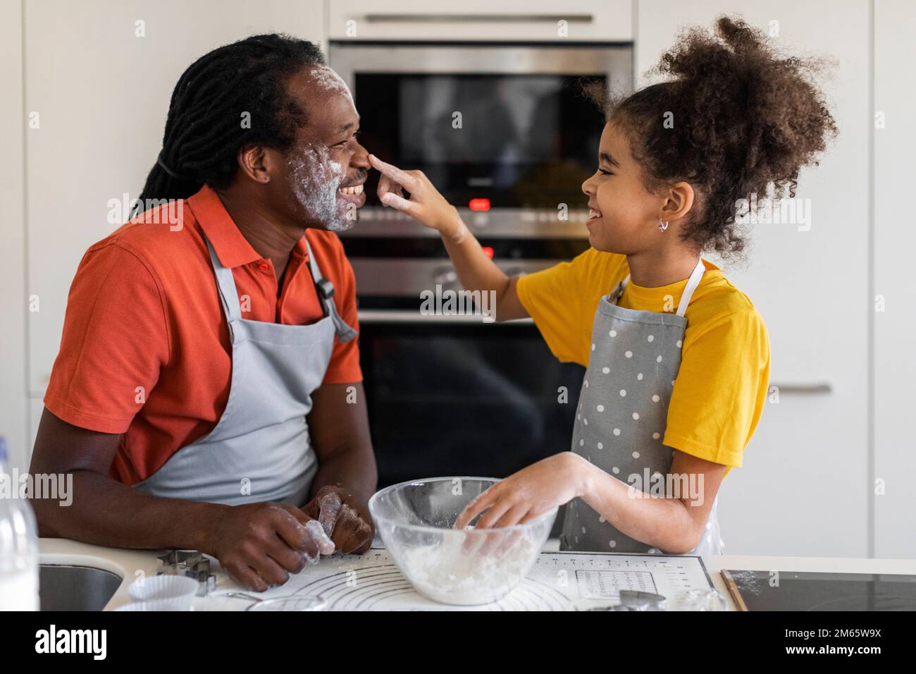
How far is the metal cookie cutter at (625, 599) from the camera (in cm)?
92.9
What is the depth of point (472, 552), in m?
0.93
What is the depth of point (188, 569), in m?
1.01
